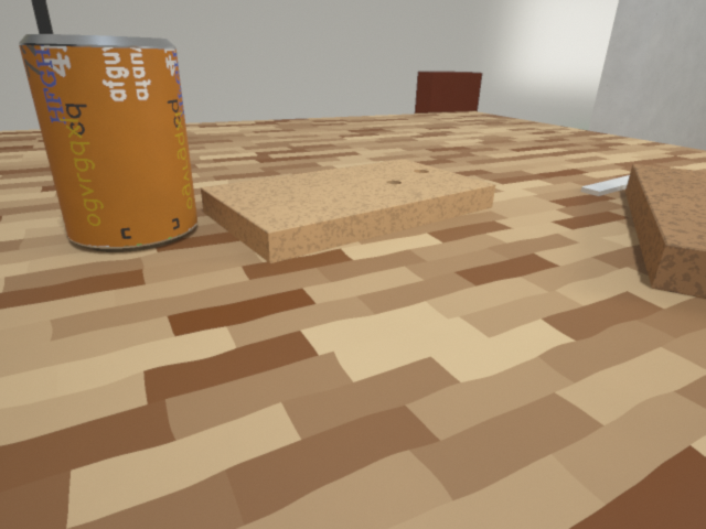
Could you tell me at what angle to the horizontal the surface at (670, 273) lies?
roughly 90 degrees
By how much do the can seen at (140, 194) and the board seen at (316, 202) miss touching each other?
roughly 1.1 cm
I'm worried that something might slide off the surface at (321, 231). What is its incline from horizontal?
roughly 90 degrees
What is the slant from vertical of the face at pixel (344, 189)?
roughly 90 degrees
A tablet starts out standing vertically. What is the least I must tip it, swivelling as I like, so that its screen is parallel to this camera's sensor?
roughly 25 degrees
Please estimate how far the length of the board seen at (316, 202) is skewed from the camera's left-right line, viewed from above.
roughly 36 degrees
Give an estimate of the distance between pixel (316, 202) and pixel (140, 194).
roughly 10.2 cm
